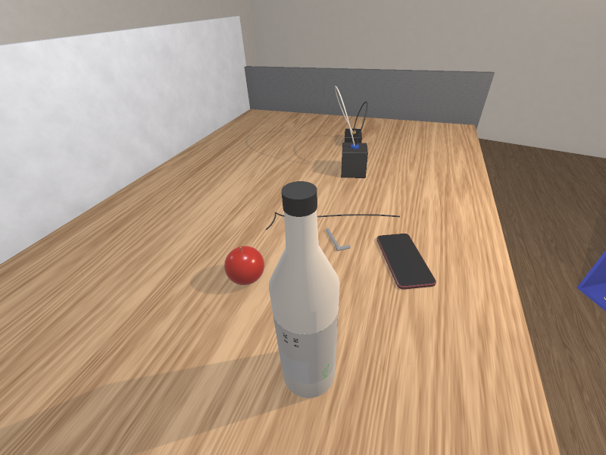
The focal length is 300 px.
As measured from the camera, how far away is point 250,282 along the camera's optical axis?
54.3 centimetres

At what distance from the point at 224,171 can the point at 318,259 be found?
745 mm

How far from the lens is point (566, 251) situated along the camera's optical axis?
1898 mm

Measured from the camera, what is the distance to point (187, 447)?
364mm

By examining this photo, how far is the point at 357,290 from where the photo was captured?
548 mm

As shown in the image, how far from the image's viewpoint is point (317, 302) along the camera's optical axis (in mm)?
290

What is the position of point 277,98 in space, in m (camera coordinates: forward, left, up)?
(1.404, 0.119, 0.608)

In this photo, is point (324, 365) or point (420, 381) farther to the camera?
point (420, 381)

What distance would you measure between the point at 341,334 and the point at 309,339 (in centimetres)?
17.6

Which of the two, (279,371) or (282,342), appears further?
(279,371)

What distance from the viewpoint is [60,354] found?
0.468m

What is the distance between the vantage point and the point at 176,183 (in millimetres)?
898

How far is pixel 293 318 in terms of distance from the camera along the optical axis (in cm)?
29.8

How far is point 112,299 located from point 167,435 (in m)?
0.286

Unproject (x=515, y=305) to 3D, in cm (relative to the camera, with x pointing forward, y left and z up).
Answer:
(50.7, -36.1, -13.3)

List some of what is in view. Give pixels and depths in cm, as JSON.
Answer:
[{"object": "phone", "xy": [405, 262], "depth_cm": 58.9}, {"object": "bottle", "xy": [304, 298], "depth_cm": 28.6}]

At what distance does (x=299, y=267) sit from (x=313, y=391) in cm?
21.3

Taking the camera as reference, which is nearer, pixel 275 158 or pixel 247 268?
pixel 247 268
